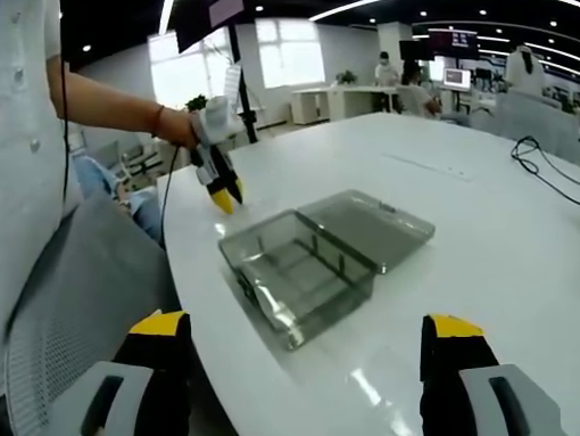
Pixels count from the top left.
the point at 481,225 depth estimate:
293 millimeters.
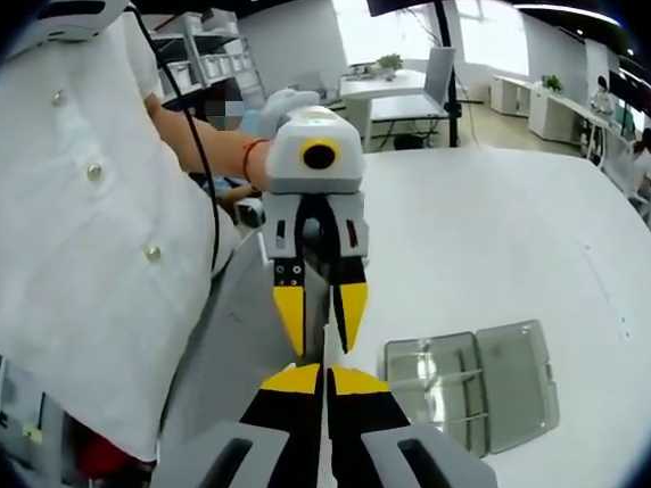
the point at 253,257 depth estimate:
298 millimeters.
